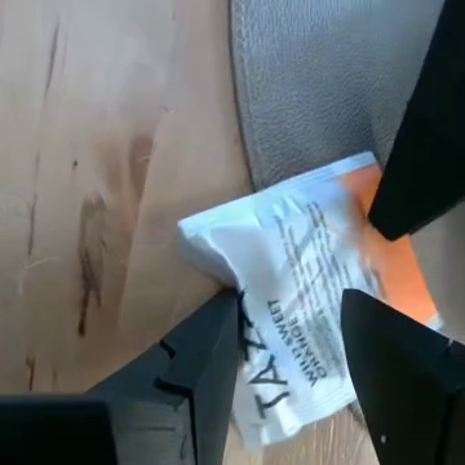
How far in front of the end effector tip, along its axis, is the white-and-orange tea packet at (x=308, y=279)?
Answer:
6 mm in the pointing direction.
